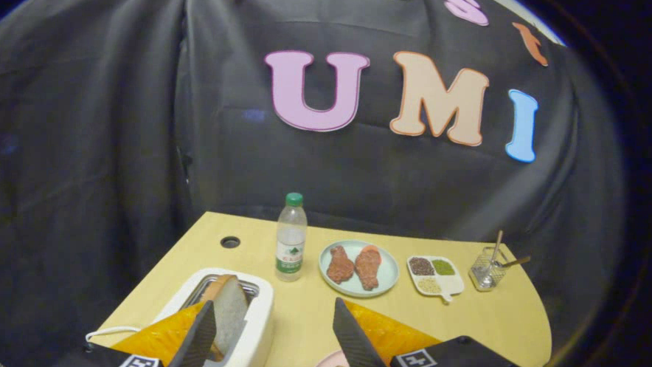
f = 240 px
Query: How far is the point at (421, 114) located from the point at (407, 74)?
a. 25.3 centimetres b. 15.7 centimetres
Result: b
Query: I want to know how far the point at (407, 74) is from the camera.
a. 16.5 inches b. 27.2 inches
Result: b
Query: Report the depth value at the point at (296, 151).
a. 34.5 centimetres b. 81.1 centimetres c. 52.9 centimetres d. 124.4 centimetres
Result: b
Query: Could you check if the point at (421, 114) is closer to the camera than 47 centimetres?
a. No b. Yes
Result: a
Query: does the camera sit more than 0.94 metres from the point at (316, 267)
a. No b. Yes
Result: a
